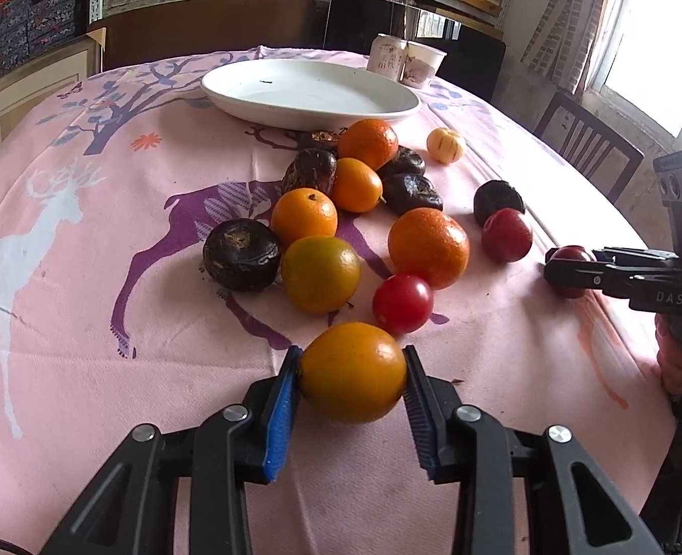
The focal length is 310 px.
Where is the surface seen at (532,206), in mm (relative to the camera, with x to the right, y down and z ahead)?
(197, -74, 272)

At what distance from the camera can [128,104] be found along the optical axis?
0.954 feet

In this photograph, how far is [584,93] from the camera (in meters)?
0.927

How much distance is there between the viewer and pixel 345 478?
10.2cm

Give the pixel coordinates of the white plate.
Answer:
[380, 107]

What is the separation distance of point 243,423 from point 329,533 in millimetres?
60

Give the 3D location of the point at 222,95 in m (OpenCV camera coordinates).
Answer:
(-0.108, -0.163, 0.231)

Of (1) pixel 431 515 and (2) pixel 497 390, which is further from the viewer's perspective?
(2) pixel 497 390

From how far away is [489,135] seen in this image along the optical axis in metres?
0.380

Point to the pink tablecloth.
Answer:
(76, 350)

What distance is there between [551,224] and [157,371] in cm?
33.7

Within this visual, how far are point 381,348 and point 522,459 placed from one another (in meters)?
0.058

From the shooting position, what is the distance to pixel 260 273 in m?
0.143

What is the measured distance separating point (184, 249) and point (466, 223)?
0.659 feet

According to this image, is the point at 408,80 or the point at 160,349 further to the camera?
the point at 408,80

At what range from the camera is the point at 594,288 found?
0.154 meters

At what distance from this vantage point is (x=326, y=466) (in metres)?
0.105

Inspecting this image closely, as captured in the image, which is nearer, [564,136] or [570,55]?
[564,136]

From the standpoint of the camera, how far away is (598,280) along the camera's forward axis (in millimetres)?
150
